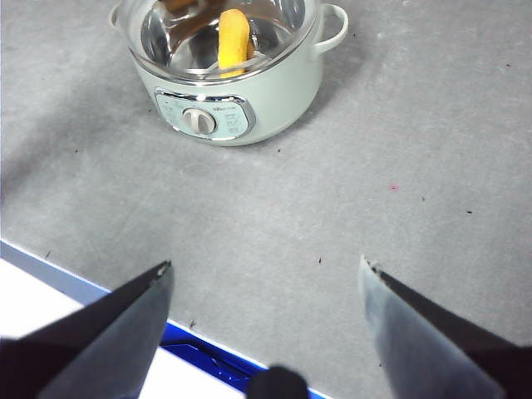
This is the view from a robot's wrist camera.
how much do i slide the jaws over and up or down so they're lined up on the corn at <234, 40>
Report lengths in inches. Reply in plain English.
You'd go 1.9 in left and 3.4 in up.
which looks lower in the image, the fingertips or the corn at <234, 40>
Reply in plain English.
The fingertips are lower in the image.
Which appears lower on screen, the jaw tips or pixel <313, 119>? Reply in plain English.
The jaw tips are lower in the photo.
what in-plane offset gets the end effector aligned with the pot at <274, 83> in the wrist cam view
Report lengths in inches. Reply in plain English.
0.1 in right and 1.6 in up, roughly.
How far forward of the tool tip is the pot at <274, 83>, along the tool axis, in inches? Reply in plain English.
12.8 in forward.
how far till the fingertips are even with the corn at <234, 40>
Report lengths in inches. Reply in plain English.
16.7 in more.
